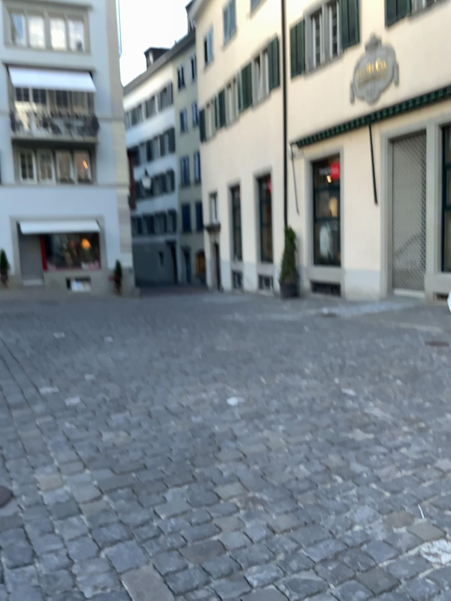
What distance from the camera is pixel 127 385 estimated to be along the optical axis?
14.7 feet

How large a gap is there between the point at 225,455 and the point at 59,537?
43.1 inches

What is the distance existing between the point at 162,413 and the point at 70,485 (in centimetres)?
116

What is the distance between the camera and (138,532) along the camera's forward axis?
2.23 metres

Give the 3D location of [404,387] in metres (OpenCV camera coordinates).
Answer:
(1.53, 0.80, 4.31)

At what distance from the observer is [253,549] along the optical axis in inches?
82.6

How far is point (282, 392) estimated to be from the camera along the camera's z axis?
14.0ft

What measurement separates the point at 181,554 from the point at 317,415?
1855 millimetres

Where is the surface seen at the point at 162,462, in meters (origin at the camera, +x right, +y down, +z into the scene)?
(-0.36, 0.98, 2.93)

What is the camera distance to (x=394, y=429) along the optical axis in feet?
11.1

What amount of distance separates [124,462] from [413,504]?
1.57 meters

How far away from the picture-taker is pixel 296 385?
4453 mm

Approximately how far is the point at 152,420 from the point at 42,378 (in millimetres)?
1619

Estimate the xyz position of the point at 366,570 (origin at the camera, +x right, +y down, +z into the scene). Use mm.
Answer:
(550, 1071, 1958)

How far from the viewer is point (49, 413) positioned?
12.5ft

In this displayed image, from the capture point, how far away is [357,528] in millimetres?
2236

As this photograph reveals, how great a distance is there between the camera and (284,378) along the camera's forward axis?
15.3 feet
